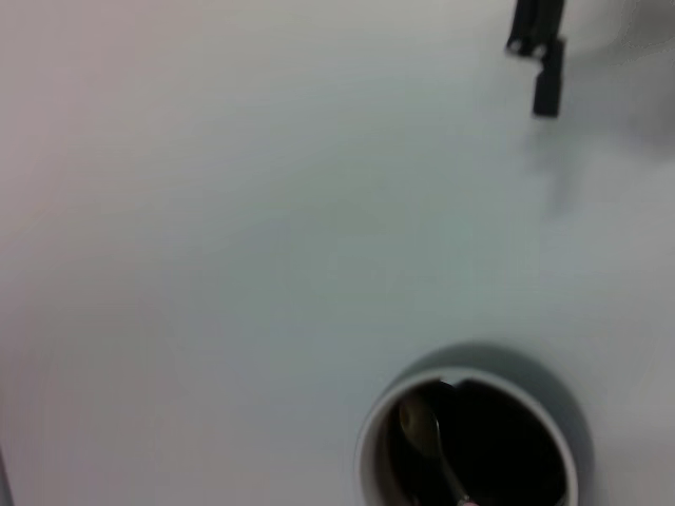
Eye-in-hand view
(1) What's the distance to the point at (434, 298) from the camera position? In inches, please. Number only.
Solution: 12.9
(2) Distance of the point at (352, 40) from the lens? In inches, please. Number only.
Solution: 14.0
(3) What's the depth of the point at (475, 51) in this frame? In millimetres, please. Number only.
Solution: 332
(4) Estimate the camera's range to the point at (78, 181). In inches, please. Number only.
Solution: 16.1
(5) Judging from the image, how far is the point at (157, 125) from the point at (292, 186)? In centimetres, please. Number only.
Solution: 9.9
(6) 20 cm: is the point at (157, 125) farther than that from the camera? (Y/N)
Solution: Y.
